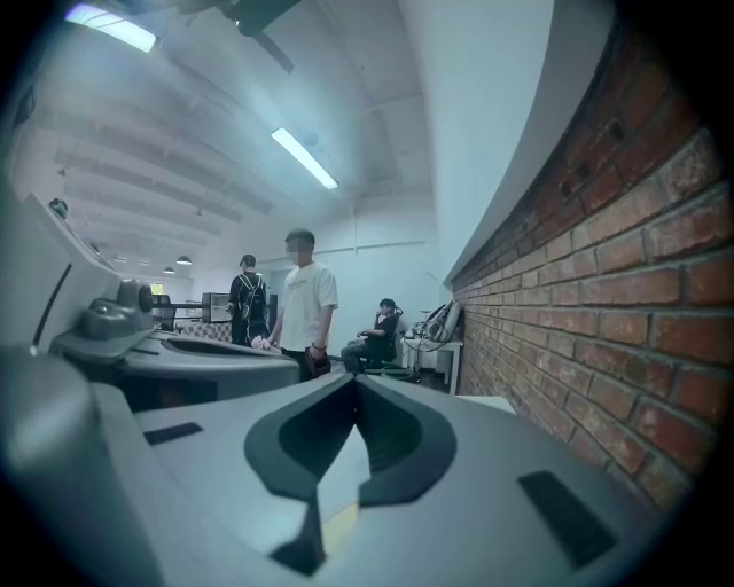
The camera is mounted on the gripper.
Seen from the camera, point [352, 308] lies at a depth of 10 feet.
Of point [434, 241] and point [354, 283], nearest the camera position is point [434, 241].
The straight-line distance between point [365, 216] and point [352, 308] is 6 feet.
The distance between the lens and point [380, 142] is 6 feet.
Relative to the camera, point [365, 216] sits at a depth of 10 feet.
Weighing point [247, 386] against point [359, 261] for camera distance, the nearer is point [247, 386].
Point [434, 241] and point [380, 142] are 6 feet apart.
